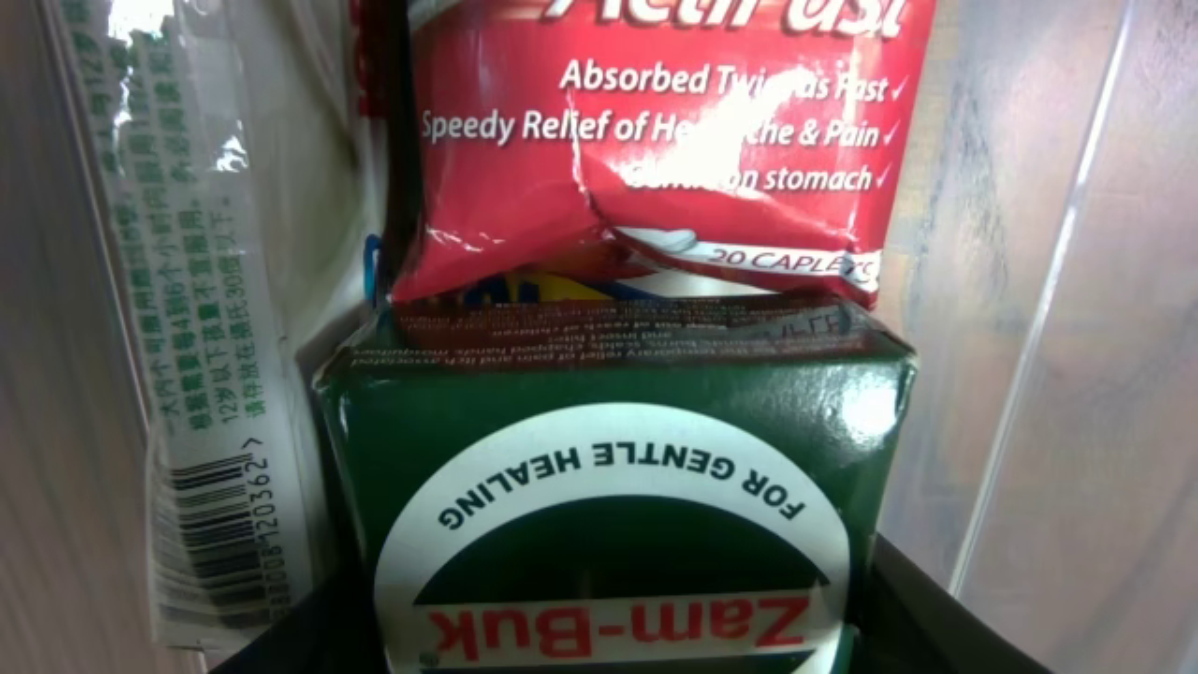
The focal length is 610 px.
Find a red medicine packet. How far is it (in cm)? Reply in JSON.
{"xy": [659, 133], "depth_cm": 6.8}
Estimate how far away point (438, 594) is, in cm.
6.9
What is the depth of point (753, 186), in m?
0.07
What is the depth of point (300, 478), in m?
0.07
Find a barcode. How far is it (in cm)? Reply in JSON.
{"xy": [210, 579], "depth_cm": 7.2}
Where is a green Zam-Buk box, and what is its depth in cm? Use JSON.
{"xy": [613, 459], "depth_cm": 6.5}
